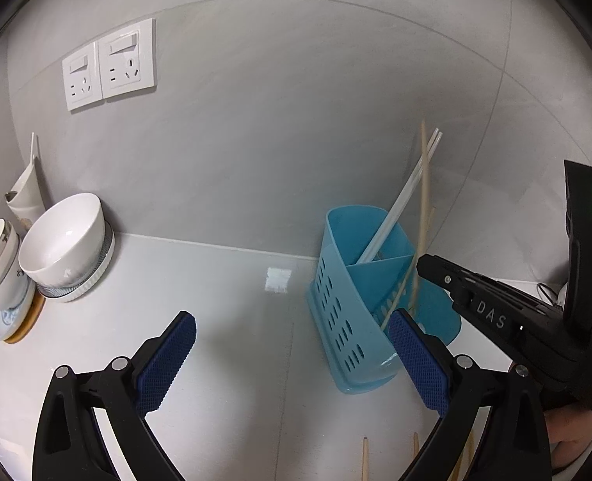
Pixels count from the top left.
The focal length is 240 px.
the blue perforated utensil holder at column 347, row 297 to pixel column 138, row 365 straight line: 6.4 inches.
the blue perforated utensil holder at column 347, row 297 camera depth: 7.5 inches.
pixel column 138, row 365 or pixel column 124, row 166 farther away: Pixel column 124, row 166.
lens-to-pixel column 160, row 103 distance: 8.2 inches.
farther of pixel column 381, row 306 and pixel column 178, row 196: Pixel column 178, row 196.
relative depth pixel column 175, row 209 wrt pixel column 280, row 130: 3.1 inches.
